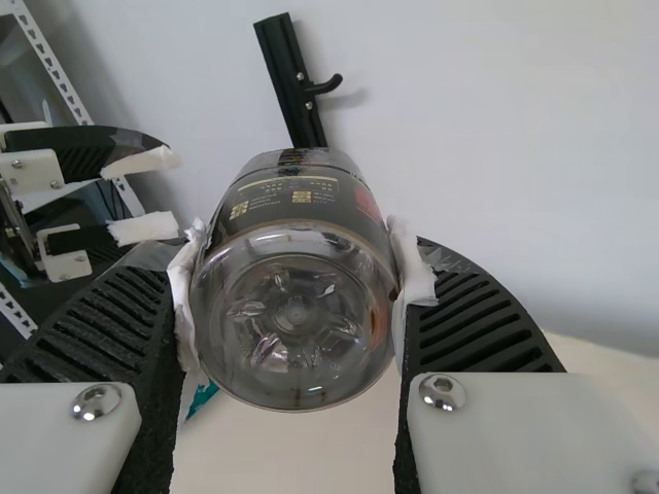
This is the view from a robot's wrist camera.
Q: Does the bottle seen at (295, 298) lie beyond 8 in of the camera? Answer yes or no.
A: No.
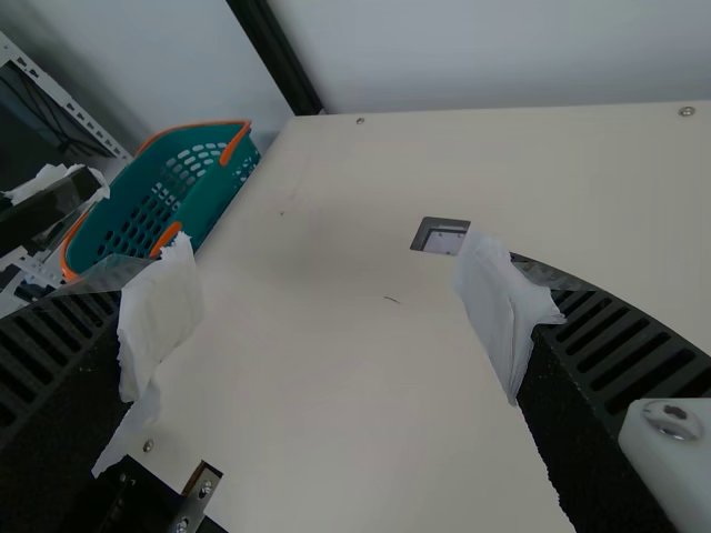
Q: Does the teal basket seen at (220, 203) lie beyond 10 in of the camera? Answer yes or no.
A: Yes.
